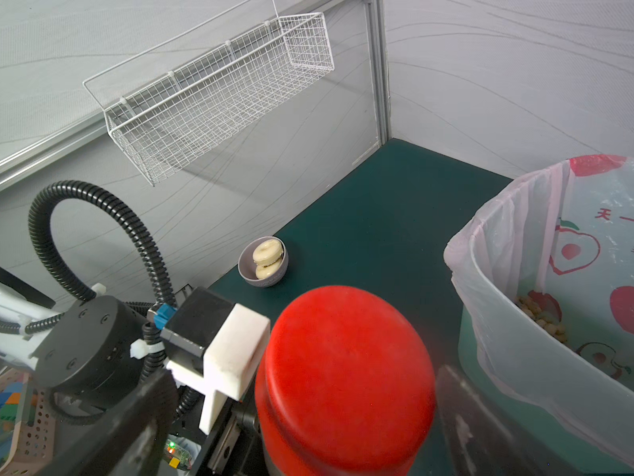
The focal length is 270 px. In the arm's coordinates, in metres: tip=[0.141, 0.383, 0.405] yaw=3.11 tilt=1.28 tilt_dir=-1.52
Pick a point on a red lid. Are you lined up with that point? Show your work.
Red lid: at (346, 380)
Where the gripper would land if it went straight down: (304, 384)
Offset right in the picture ≈ 0.016 m
Offset up in the picture ≈ 0.000 m
Picture right, in the arm's axes = (cos(yaw), sin(yaw)) = (cos(3.11), sin(3.11)) = (-1.000, 0.032)
Picture up, in the arm's axes = (-sin(yaw), cos(yaw)) = (-0.032, -1.000)
Move = offset right × picture right + offset up × picture up = 0.016 × (-1.000, 0.032) + 0.000 × (-0.032, -1.000) = (-0.016, 0.001) m
Target = tip + move = (0.141, 0.383) + (-0.016, 0.001) = (0.125, 0.384) m
Length of the move = √((-0.016)² + 0.001²) = 0.016 m
Lined up (within 0.02 m)? 0.016 < 0.02, so yes
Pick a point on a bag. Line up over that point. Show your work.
Bag: at (568, 242)
Where the gripper would land if it went straight down: (304, 384)
Offset right in the picture ≈ 0.265 m
Offset up in the picture ≈ 0.188 m
Picture right, in the arm's axes = (cos(yaw), sin(yaw)) = (cos(3.11), sin(3.11)) = (-1.000, 0.032)
Picture up, in the arm's axes = (-sin(yaw), cos(yaw)) = (-0.032, -1.000)
Move = offset right × picture right + offset up × picture up = 0.265 × (-1.000, 0.032) + 0.188 × (-0.032, -1.000) = (-0.271, -0.180) m
Target = tip + move = (0.141, 0.383) + (-0.271, -0.180) = (-0.130, 0.203) m
Length of the move = √((-0.271)² + (-0.180)²) = 0.325 m
Lined up before moving (within 0.02 m)? 0.325 ≥ 0.02, so no
